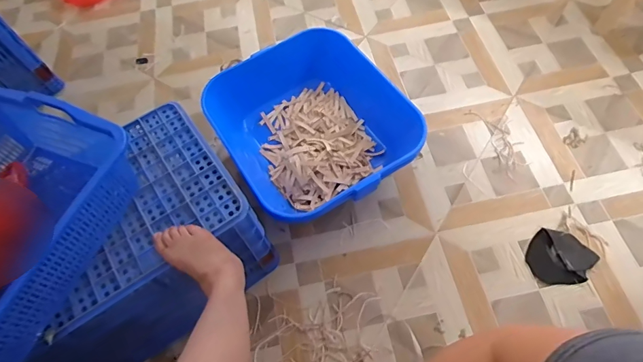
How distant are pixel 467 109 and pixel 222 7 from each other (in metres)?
1.13

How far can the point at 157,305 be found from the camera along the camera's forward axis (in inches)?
40.83

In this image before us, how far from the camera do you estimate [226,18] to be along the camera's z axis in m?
1.68

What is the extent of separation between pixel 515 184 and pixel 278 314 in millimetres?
809

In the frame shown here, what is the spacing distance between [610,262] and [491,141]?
474 millimetres

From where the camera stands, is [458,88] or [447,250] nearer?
[447,250]

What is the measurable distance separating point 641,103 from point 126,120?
5.881 ft

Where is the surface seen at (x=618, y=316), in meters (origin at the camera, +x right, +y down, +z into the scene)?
(0.764, 0.347, 1.005)

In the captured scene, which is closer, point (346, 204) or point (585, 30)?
point (346, 204)

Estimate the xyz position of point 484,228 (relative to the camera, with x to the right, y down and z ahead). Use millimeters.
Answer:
(471, 139, 1130)

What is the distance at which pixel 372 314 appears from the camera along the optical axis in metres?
1.04

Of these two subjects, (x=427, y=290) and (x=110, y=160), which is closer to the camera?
(x=110, y=160)

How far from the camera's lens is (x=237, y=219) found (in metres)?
0.82

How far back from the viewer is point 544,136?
4.205ft

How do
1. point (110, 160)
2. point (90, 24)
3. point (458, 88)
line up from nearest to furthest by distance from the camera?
point (110, 160)
point (458, 88)
point (90, 24)

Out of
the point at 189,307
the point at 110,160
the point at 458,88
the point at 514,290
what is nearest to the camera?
the point at 110,160

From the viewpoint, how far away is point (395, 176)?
124.4 centimetres

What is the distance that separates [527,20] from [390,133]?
2.707ft

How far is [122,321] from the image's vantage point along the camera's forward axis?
0.91 metres

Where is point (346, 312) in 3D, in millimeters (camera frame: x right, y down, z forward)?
(68, 353, 1047)

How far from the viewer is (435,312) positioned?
41.08 inches

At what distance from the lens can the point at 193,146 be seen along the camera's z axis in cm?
92.0

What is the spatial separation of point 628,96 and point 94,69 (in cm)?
199.8
